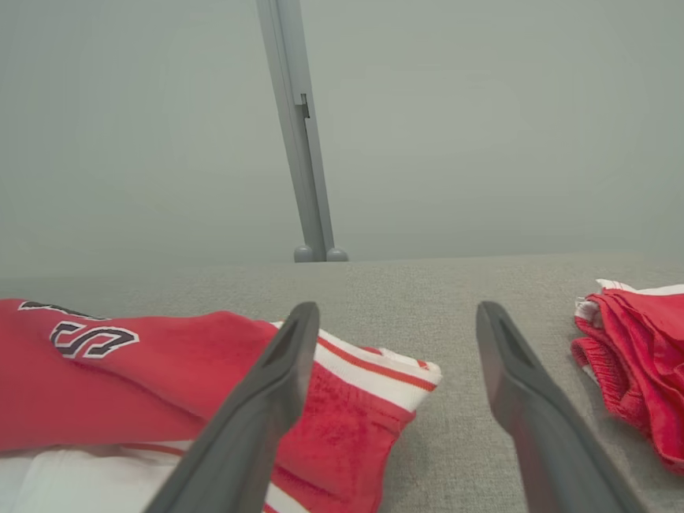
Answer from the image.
From the garment near <5, 381> to point <127, 347> it is 9.4 centimeters.
Relative to the camera, the garment near <5, 381> sits at a depth of 23.9 centimeters.
The vector from point <7, 388> to point <369, 406> has a length of 21.5 centimeters.
How much farther point <294, 47> is than point <7, 388> from the camera: 36.2 centimeters.
